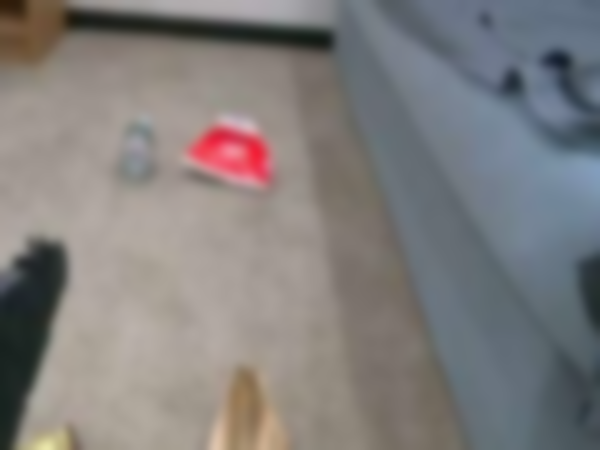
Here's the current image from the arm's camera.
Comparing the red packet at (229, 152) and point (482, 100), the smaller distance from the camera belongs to point (482, 100).
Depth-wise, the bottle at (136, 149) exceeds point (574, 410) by 0.557 m.
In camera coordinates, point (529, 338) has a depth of 0.534 m.
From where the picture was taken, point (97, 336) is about 0.747 m away.
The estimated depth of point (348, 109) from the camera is 1.519 m.
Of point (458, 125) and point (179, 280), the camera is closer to point (458, 125).
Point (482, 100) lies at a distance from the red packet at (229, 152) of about 0.589 m.
